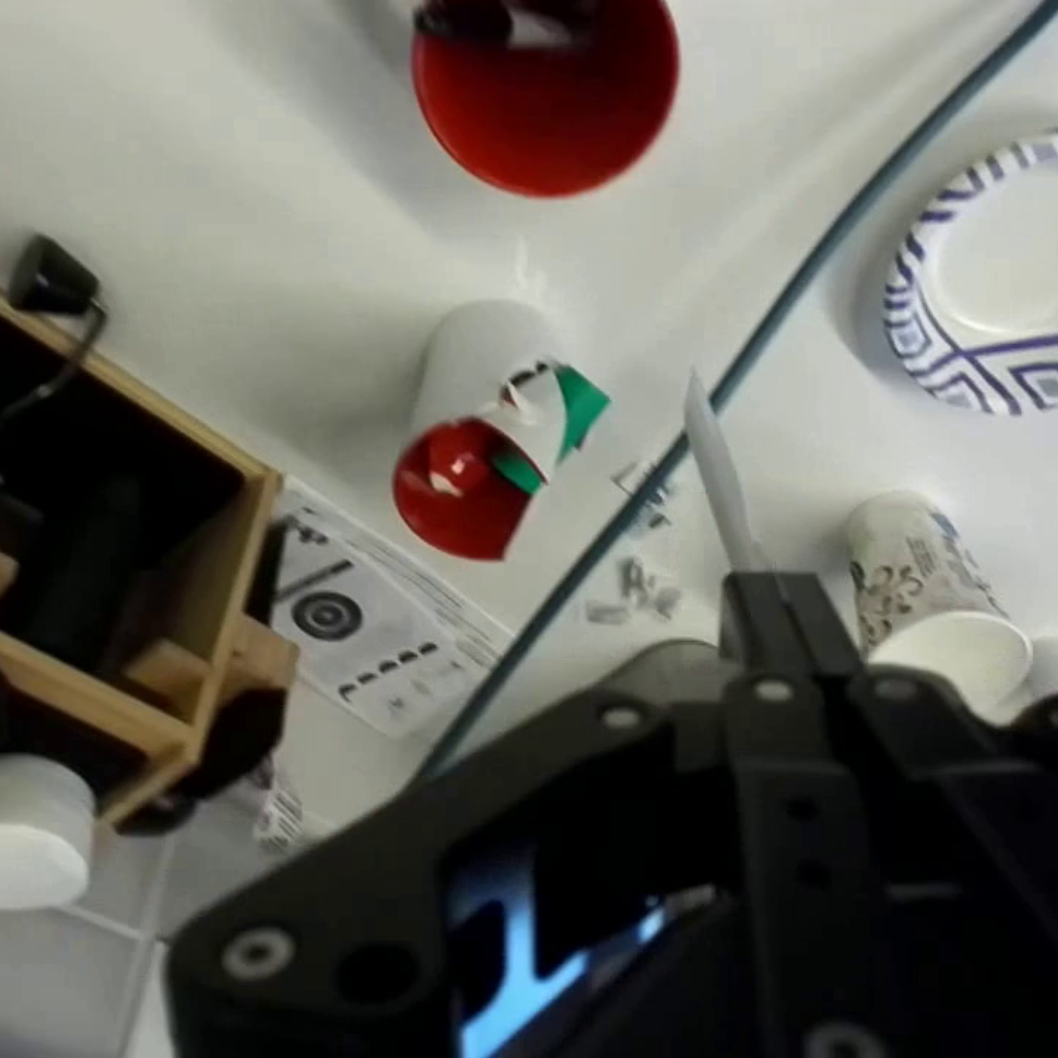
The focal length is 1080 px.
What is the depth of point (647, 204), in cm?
50.9
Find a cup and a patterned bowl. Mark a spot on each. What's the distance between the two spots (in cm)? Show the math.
Cup: pixel (938, 629), depth ≈ 55.3 cm
Patterned bowl: pixel (1042, 369), depth ≈ 55.2 cm
Offset in the image plane ≈ 14.3 cm
Depth offset = 55.3 − 55.2 = 0.1 cm
Distance = √(offset in the image plane² + depth offset²) = √(14.3² + 0.1²) = 14.3 cm
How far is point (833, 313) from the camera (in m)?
0.551
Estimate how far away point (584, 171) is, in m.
0.388
